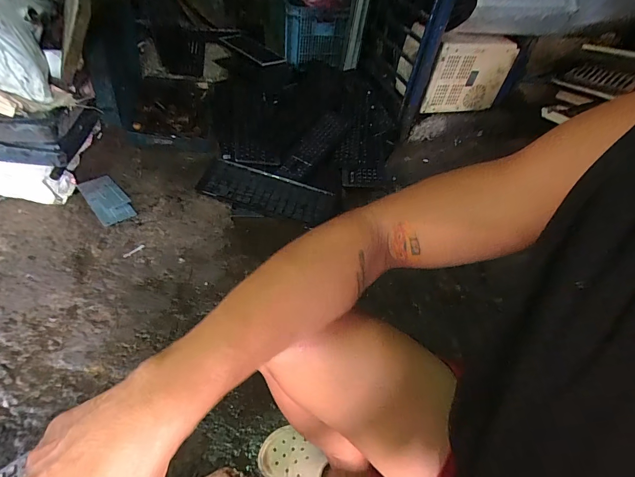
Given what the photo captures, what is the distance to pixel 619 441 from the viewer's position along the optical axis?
212 millimetres

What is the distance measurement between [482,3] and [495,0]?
5.5 centimetres

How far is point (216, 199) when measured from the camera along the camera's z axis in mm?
1119

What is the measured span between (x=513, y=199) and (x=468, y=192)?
0.04m

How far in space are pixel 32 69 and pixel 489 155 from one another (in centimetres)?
164.8

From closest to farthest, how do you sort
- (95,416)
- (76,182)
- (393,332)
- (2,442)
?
(95,416) < (393,332) < (2,442) < (76,182)

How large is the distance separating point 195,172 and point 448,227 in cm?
104.5

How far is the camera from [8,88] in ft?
2.93

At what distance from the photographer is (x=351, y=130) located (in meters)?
1.23

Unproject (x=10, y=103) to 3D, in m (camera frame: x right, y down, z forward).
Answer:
(-0.748, -0.330, 0.836)

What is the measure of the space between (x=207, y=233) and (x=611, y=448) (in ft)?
3.17

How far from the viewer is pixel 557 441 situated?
9.83 inches

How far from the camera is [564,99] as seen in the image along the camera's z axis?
1.47 m

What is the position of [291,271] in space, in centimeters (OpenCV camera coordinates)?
(-2.2, 2.7, 29.0)

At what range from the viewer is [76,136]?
3.356 ft

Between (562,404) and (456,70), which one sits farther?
(456,70)

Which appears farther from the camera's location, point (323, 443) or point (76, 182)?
point (76, 182)

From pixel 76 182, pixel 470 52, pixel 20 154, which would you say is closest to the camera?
pixel 20 154

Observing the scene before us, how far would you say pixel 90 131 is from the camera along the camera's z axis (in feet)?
3.65

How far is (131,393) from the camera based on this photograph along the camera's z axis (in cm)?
22.6

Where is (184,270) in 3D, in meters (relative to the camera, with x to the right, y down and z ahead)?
(-0.359, 0.085, 0.928)

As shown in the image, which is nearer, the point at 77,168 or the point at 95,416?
the point at 95,416

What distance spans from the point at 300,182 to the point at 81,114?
2.225 ft
